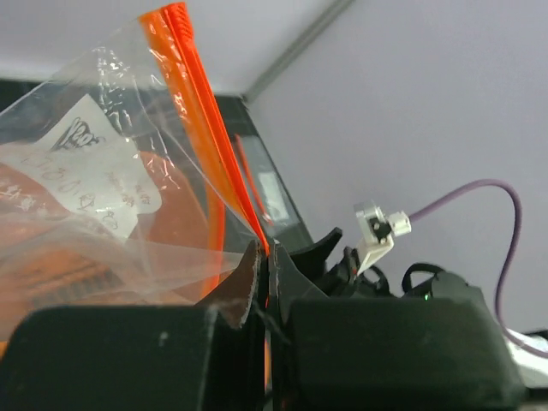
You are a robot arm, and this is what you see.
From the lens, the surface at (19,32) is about 530 mm away.
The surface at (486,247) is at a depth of 738 mm.
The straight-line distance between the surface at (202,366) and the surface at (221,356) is 8 mm.
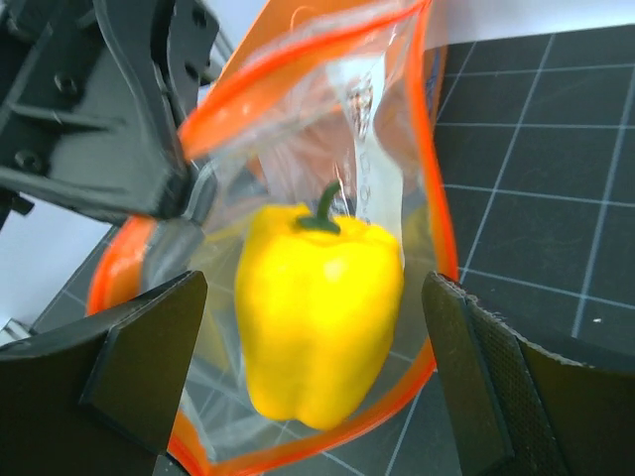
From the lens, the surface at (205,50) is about 160 mm away.
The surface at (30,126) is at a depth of 127 mm.
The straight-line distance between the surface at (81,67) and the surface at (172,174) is 77 mm.
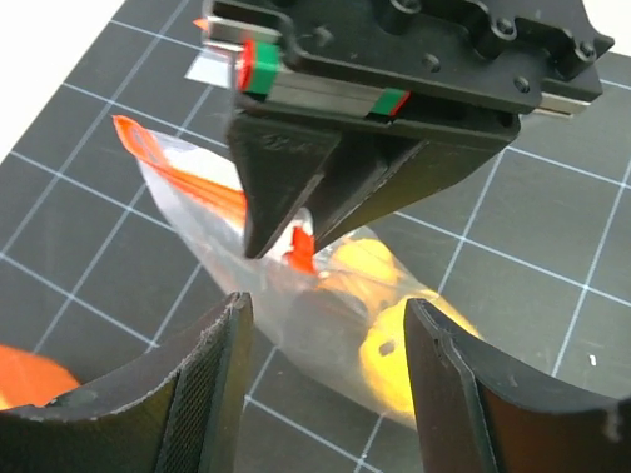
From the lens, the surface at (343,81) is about 84 mm away.
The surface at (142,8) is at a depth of 643 mm.
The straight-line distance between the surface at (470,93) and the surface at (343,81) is 23 mm.
